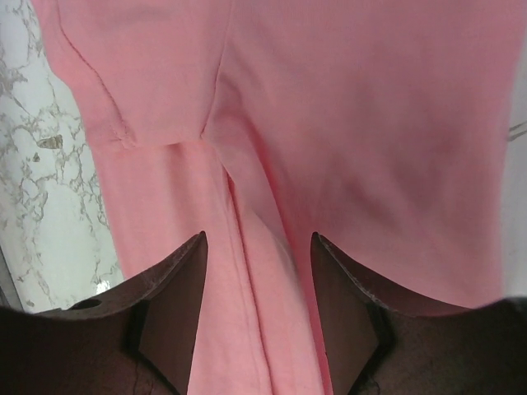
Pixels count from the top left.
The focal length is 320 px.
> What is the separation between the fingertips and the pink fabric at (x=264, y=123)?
The pink fabric at (x=264, y=123) is located 2.2 inches from the end effector's fingertips.
